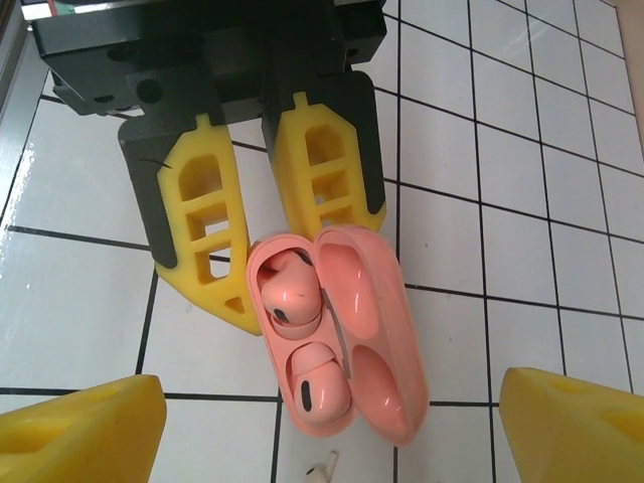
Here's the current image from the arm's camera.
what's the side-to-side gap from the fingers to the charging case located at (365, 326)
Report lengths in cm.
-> right by 0.9 cm
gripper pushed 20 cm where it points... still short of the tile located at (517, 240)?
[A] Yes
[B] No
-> [A] Yes
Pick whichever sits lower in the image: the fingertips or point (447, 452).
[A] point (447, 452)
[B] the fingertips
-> [A] point (447, 452)
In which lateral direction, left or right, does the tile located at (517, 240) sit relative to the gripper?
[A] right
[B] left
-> [A] right
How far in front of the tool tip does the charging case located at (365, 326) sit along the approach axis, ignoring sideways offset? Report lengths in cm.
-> 1.2 cm
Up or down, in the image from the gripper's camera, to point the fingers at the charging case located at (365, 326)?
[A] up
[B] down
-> [A] up
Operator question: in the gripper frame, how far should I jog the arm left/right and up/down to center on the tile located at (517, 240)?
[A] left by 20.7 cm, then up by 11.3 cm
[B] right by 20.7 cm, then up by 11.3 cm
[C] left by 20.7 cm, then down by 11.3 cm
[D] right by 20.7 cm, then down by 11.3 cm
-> [D] right by 20.7 cm, then down by 11.3 cm
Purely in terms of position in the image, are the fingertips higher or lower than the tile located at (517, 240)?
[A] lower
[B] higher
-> [A] lower
